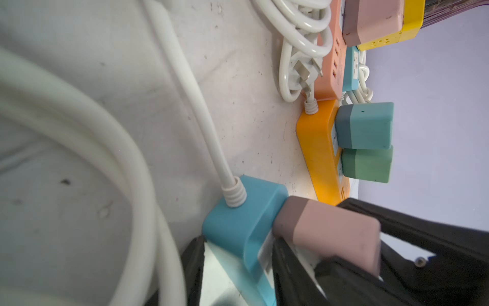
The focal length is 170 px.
Question: For a student exercise: find the displacement, in the gripper frame, from the fingertips to the teal adapter seen at (236, 228).
Answer: left: 0.2 cm, up: 1.4 cm, back: 0.0 cm

